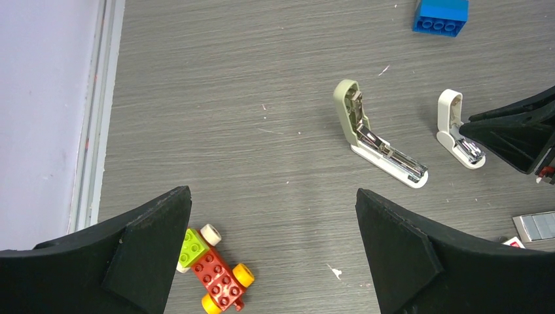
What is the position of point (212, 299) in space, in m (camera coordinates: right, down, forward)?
(-0.075, 0.162, 0.322)

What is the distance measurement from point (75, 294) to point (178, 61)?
44.9cm

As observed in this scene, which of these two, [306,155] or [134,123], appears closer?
[306,155]

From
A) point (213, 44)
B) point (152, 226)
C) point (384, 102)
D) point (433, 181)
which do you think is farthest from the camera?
point (213, 44)

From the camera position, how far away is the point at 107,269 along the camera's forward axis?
0.249 feet

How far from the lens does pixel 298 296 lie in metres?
0.338

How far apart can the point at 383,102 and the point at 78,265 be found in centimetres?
40.1

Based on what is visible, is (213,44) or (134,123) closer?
(134,123)

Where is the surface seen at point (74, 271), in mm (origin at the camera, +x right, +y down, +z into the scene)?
(-46, 26, 64)

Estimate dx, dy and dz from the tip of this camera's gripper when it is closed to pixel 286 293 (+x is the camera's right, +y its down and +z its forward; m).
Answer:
(0.015, 0.146, 0.191)

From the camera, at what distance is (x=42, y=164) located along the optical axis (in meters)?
0.407

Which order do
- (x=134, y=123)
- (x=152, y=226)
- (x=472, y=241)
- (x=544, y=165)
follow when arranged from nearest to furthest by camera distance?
(x=472, y=241)
(x=152, y=226)
(x=544, y=165)
(x=134, y=123)

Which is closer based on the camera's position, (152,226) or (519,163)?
(152,226)

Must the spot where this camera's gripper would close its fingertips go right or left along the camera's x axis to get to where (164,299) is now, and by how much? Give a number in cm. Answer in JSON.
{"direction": "left", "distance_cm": 4.4}

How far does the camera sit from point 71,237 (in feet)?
0.263

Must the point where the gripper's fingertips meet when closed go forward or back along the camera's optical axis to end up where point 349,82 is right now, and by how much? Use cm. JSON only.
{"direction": "forward", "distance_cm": 14.1}

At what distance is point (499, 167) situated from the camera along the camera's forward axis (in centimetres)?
35.8

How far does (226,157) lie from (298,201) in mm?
119

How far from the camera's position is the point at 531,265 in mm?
47

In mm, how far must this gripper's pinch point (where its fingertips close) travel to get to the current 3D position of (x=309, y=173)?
235

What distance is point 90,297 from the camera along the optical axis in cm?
6.9

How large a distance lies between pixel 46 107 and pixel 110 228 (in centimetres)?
45.9

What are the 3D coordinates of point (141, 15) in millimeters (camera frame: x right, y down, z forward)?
(-240, -251, 493)

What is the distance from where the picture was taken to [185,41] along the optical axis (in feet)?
1.529

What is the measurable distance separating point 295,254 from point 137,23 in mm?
466

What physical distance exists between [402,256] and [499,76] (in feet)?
1.411

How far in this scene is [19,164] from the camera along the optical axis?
1.225 ft
